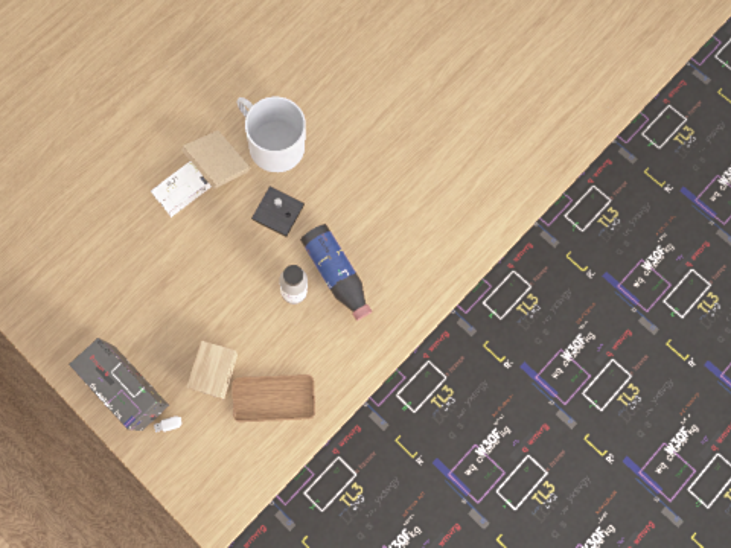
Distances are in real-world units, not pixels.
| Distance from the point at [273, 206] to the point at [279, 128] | 14 cm |
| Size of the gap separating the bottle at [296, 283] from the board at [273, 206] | 7 cm |
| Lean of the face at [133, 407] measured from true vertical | 90° |
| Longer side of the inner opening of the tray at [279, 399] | 12 cm |
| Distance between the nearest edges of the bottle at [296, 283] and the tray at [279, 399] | 12 cm |
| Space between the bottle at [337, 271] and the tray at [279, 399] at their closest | 11 cm |
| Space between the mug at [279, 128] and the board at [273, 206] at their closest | 3 cm |
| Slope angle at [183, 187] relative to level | 1° |
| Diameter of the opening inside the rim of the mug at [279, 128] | 9 cm |
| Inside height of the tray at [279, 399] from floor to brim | 1 cm |
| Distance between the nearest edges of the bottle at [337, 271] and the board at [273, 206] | 3 cm |
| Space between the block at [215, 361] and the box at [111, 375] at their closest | 4 cm |
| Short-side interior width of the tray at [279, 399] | 6 cm |
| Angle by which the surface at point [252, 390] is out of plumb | 90° |
